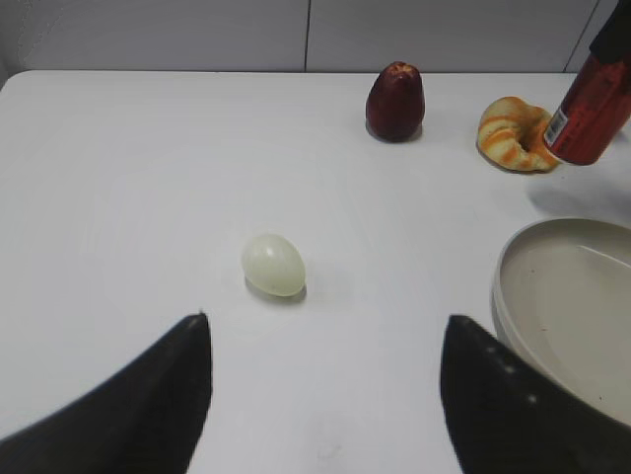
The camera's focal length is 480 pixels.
- forward reach from fingertips to the cola seen at (592,109): 0.309 m
- the cola seen at (592,109) lateral displacement from the jaws: right 0.221 m
